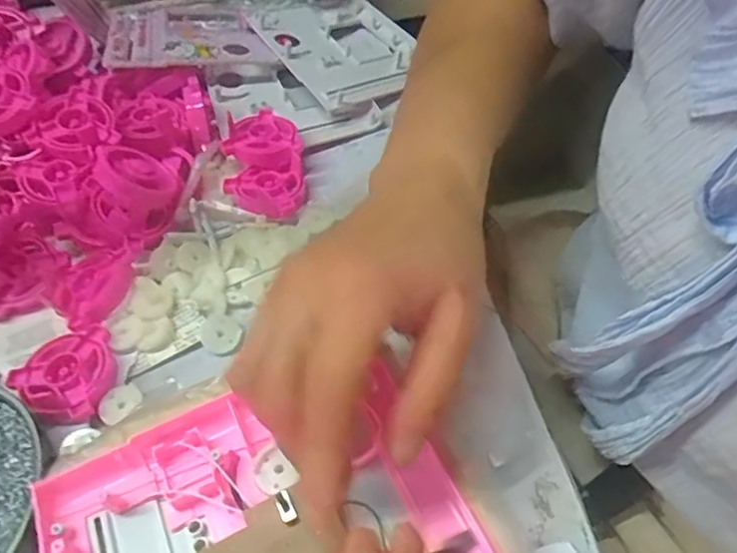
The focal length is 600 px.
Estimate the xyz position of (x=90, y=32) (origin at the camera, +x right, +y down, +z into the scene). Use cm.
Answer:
(-22.9, -20.0, 49.5)

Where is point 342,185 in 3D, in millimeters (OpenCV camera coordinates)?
(-19, -66, 431)

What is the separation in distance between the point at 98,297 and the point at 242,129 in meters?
0.150

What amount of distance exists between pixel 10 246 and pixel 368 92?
27.0cm

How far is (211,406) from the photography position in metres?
0.282

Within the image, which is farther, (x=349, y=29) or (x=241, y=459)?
(x=349, y=29)

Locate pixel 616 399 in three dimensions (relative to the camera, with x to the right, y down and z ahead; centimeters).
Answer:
(12.6, 6.3, 30.0)

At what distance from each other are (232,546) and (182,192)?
9.15 inches

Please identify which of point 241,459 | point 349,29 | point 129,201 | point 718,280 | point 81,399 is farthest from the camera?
point 349,29

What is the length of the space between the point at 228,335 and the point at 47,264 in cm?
13.1

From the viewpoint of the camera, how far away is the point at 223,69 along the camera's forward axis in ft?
1.542

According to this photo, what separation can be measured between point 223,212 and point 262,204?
0.028 m

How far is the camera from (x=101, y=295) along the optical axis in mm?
353

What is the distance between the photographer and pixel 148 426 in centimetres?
28.1

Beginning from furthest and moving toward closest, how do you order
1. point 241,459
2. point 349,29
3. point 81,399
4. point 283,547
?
point 349,29 → point 81,399 → point 241,459 → point 283,547

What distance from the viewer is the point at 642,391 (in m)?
0.282

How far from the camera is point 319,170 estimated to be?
17.29 inches

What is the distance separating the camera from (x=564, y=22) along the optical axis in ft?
1.090

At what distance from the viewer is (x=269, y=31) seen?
1.642 ft

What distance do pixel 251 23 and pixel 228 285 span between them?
263 millimetres

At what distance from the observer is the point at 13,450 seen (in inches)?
12.15

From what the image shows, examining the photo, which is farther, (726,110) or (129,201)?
(129,201)
